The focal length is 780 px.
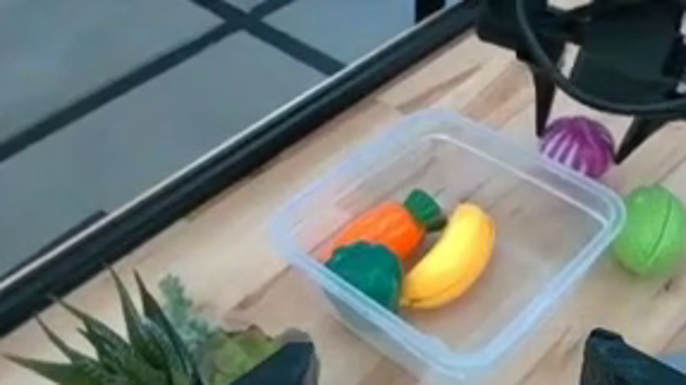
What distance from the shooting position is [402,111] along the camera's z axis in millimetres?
663

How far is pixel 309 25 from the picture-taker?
238.8 centimetres

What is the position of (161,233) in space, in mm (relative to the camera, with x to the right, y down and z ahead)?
(-133, 31, 574)

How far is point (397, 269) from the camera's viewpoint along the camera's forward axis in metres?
0.476

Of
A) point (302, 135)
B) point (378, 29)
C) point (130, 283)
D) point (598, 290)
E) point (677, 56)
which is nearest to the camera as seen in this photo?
point (677, 56)

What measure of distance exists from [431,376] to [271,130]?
0.845 feet

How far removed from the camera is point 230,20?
2.437 m

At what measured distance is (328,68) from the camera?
220.6 cm

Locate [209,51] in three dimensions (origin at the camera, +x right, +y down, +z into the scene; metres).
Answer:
(-0.389, -0.409, 2.306)

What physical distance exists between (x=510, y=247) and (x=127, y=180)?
1511mm

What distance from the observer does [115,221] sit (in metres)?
0.564

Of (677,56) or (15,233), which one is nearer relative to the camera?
(677,56)

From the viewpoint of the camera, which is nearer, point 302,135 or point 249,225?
point 249,225

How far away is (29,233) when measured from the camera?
179.1cm

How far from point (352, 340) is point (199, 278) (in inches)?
4.78

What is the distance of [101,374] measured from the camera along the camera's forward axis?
0.367m

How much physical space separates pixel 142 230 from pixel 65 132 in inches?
63.62

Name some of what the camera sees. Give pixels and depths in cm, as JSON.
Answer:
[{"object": "tupperware", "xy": [441, 247], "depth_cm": 49.9}, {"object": "carrot", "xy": [376, 230], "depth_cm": 50.7}]
